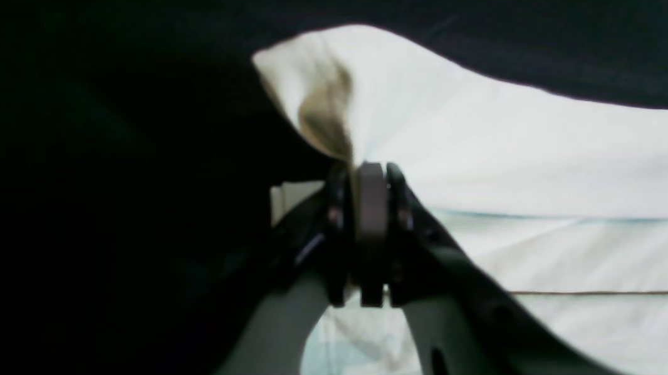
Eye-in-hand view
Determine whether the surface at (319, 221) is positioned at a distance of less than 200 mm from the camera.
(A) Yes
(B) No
A
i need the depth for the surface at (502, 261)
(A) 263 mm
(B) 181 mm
B
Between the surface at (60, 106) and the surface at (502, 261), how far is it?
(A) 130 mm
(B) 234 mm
B
